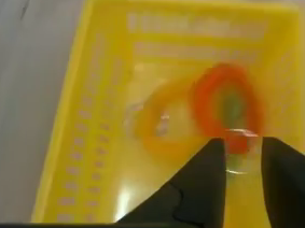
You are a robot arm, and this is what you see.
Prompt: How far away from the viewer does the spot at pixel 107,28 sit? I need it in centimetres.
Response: It's 19.5 cm away.

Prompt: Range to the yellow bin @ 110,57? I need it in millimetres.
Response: Depth: 204 mm.

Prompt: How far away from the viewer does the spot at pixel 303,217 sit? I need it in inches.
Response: Close to 2.7 in.

